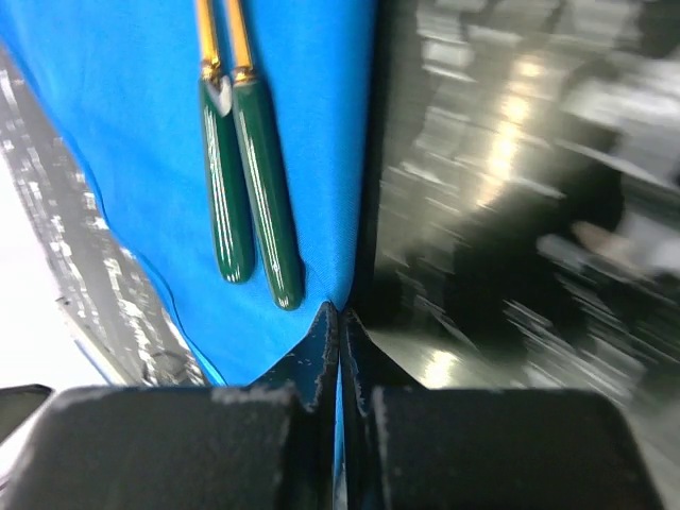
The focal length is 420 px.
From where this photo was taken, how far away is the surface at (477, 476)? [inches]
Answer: 1.1
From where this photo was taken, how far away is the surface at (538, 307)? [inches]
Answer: 3.9
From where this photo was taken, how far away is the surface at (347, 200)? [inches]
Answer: 4.8
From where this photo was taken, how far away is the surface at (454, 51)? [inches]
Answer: 3.5
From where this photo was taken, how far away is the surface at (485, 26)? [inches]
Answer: 3.2
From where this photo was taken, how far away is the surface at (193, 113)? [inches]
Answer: 6.2
